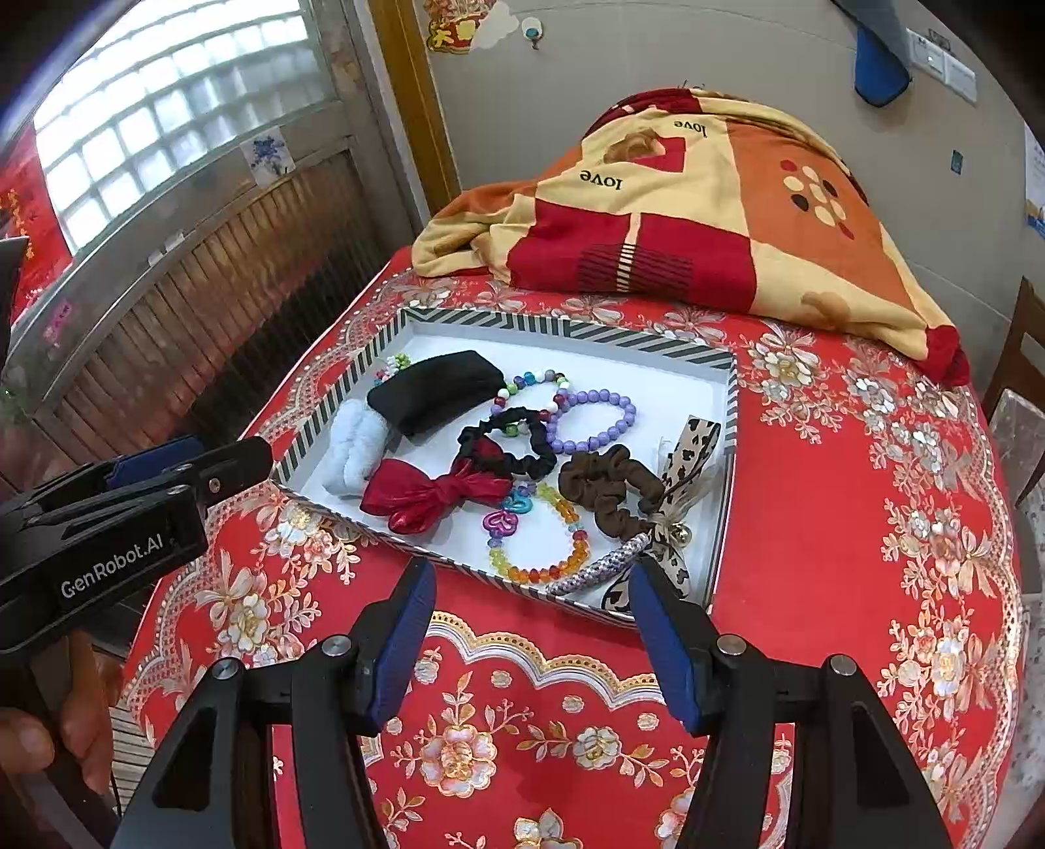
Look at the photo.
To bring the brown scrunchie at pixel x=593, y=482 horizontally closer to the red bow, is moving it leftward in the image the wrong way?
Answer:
no
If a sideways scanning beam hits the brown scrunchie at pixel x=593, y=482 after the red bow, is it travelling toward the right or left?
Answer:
right
